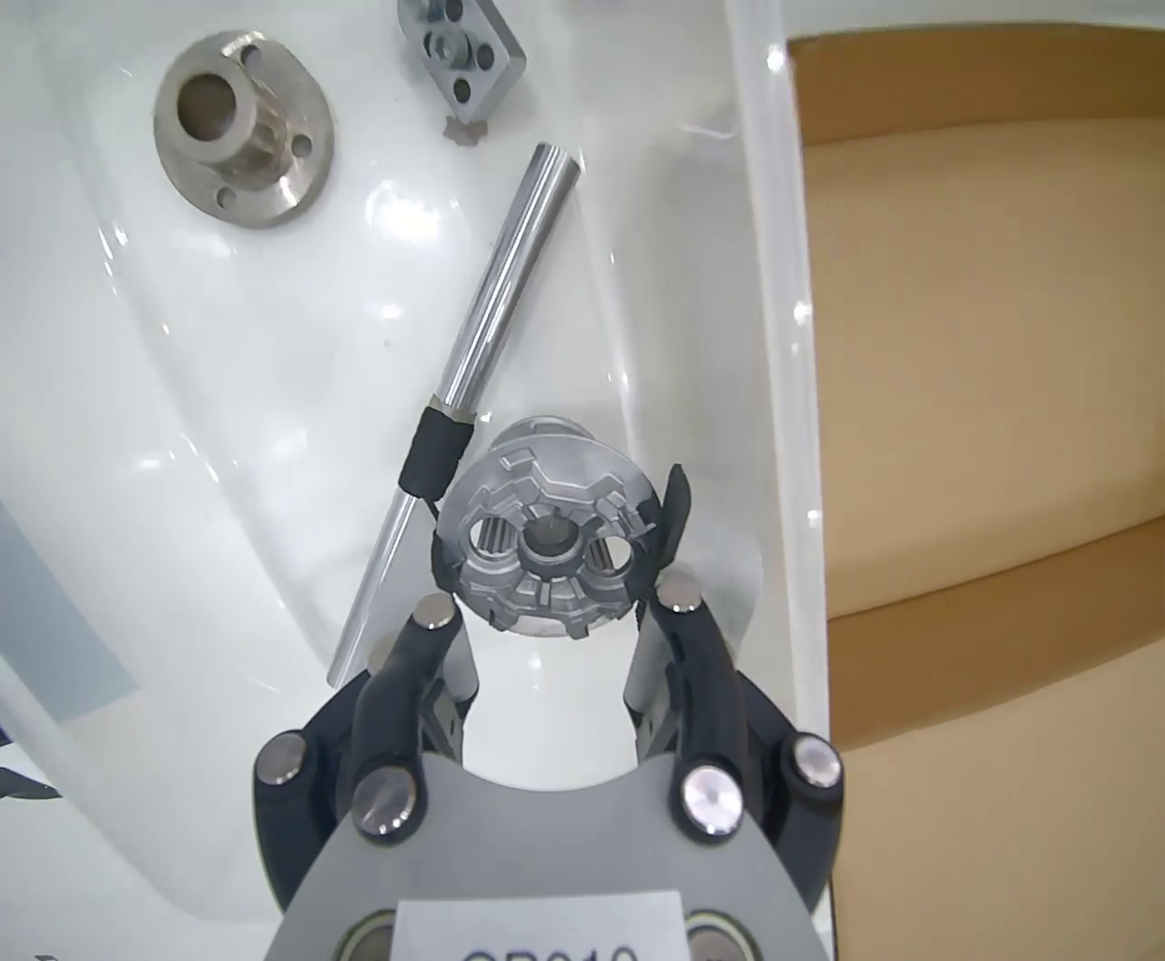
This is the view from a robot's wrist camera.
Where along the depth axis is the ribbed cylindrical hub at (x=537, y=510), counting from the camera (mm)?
106
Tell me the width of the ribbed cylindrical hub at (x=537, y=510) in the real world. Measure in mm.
54
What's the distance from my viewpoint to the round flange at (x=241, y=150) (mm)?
121
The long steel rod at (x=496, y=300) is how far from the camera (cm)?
15
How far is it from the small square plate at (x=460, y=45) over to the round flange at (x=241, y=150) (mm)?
72
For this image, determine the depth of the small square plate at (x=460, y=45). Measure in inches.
5
